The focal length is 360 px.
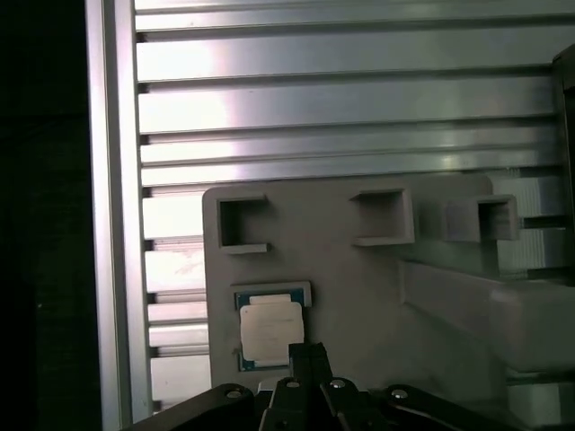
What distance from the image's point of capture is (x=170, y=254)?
26.7cm

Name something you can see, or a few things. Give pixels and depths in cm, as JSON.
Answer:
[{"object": "fixture", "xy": [359, 270], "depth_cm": 26.2}, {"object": "cpu", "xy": [268, 328], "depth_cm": 24.4}]

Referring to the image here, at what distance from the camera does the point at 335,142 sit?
0.273 m

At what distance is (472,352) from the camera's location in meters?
0.263

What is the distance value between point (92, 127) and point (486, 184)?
0.302 m

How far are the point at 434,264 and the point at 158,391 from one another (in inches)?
8.85

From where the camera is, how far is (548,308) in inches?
4.89

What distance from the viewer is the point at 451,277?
0.600 ft

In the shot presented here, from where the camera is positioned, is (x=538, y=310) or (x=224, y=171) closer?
(x=538, y=310)

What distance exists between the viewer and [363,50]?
275 mm

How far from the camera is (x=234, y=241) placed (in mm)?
255

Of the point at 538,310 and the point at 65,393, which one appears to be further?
the point at 65,393

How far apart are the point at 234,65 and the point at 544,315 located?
250mm

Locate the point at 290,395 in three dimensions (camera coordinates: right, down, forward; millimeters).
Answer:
(1, 52, 105)

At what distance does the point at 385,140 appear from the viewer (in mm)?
274

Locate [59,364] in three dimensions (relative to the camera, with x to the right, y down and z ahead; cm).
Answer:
(-68.4, 43.9, 106.7)

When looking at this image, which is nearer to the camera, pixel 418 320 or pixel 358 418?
pixel 358 418

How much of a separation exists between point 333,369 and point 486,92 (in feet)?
0.796
